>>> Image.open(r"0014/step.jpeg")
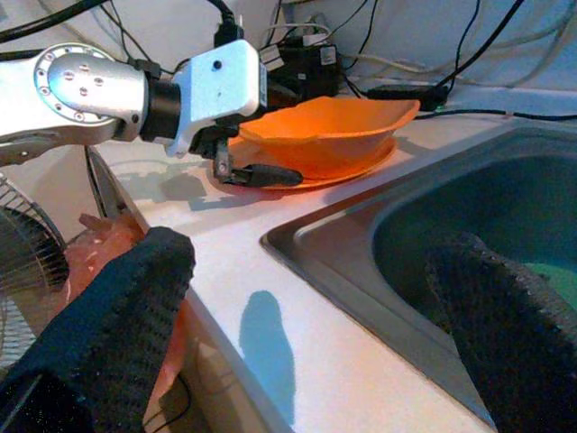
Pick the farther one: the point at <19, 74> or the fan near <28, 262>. The fan near <28, 262>
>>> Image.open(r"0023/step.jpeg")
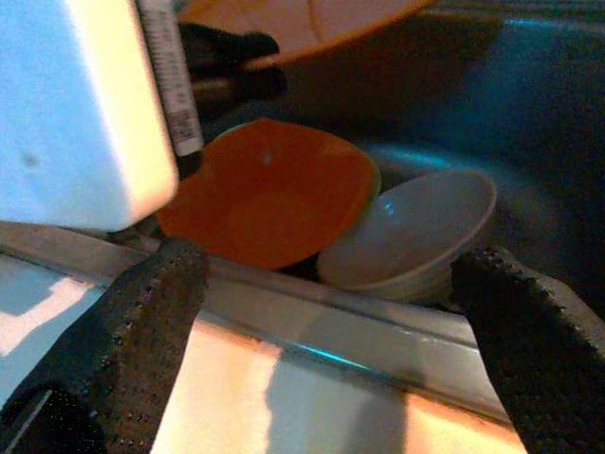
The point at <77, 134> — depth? Approx. 0.062 metres
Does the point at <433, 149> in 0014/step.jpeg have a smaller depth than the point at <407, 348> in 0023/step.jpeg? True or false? False
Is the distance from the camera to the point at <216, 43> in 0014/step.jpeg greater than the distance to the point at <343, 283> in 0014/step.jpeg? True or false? True
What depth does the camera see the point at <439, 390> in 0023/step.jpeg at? Approx. 0.105 metres
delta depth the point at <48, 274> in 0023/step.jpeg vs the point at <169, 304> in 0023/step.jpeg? Approx. 0.078 metres
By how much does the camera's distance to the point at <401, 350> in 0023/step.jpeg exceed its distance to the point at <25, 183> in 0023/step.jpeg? Approx. 0.044 metres
